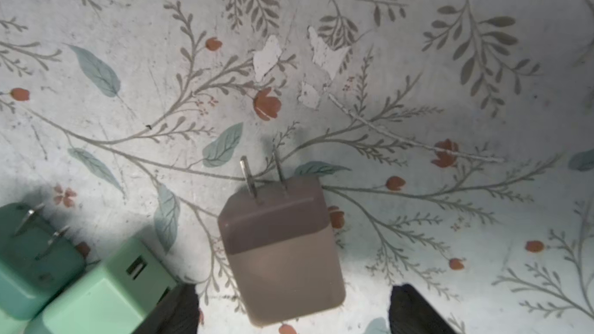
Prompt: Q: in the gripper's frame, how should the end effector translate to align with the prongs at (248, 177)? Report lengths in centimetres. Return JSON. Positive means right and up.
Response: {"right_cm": -2.3, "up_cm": 1.5}

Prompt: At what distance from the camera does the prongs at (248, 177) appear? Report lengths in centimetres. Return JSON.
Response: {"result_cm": 12.8}

